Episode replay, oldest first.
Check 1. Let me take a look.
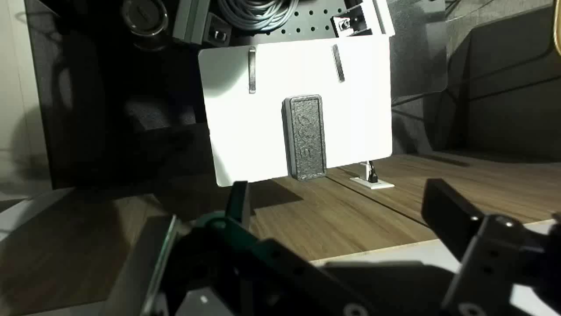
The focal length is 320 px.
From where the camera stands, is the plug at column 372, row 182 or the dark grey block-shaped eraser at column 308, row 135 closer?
The dark grey block-shaped eraser sits closer.
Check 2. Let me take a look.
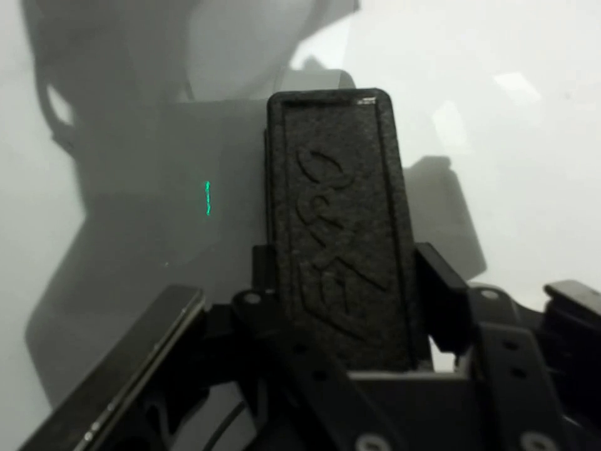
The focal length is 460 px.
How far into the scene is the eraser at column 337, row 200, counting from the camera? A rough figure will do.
Close to 16cm.
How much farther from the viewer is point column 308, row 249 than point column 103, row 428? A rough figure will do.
Looks like 8cm.
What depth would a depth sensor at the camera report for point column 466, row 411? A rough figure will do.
The camera is 9cm from point column 466, row 411.
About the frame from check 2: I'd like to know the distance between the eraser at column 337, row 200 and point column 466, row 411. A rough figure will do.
Around 8cm, point to point.
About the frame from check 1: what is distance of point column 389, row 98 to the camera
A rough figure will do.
The depth is 53cm.
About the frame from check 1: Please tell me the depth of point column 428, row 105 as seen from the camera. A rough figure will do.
It's about 168cm away.
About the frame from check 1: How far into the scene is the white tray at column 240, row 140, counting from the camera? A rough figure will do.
That's 48cm.
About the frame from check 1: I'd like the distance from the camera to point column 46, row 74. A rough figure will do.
Around 116cm.
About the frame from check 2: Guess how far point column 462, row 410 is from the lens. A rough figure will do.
I'd estimate 9cm.
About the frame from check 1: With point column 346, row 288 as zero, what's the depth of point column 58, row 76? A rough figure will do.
Depth difference is 109cm.
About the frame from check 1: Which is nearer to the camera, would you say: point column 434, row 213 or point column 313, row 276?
That's point column 313, row 276.
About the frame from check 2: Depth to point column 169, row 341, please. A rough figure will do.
It's 10cm away.
